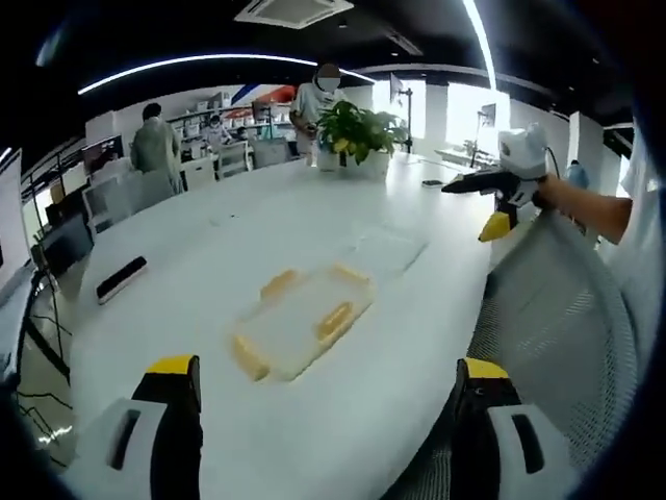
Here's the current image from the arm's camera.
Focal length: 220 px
what is distance of the white round table located at (208, 250) to the camera
In cm, please.

41.4 centimetres

how far away is the spot at (484, 125) from the camera in this shot
In cm, please.

232.1 centimetres

Tell which is farther away: the spot at (280, 107) or the spot at (494, 386).

The spot at (280, 107)

how far away is the spot at (212, 103) from the camera in this shot
In cm, please.

408.3 centimetres

What distance separates the spot at (204, 277) from the camera, in cm?

33.7 centimetres

Work out how far the spot at (438, 307) is from the camera's viewpoint. In cm, please.

27.3 centimetres

Looking at this photo, what's the depth of the spot at (151, 174), in cm?

97.4 centimetres

